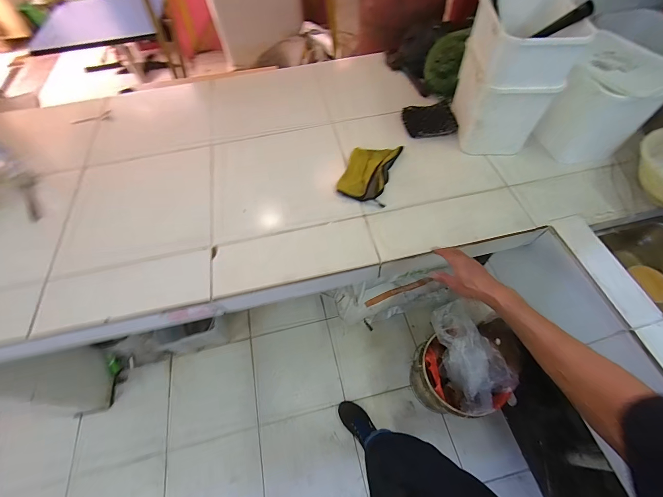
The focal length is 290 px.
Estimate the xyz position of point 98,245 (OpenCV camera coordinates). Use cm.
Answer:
(-60.6, -0.7, 76.5)

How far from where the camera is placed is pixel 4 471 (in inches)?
49.44

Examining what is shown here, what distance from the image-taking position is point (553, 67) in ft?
2.03

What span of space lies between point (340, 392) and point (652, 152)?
132.7 cm

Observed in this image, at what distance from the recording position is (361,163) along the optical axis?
84.1 centimetres

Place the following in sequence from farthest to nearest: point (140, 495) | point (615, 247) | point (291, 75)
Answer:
1. point (140, 495)
2. point (291, 75)
3. point (615, 247)

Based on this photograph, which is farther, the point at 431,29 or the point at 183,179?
the point at 431,29

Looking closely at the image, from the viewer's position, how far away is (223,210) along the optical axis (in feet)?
2.62

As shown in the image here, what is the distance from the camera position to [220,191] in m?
0.84

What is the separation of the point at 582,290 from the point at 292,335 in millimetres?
1174

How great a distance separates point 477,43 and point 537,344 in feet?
2.43

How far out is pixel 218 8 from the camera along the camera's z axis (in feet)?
7.23

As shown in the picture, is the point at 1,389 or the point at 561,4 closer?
the point at 561,4

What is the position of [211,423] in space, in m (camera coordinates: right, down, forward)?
(-0.543, 0.791, 1.327)

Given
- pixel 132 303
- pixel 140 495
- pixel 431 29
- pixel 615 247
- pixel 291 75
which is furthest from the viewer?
pixel 140 495

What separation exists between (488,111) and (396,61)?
1.736ft

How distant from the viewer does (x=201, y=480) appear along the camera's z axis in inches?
47.81

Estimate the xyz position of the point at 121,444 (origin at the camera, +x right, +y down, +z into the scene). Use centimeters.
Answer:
(-94.0, 88.1, 131.9)

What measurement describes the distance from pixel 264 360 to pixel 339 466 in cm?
55.4

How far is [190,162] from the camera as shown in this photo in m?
0.91

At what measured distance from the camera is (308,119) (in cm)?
100.6

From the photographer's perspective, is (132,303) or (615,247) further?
(615,247)

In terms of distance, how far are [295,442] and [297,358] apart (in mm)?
345
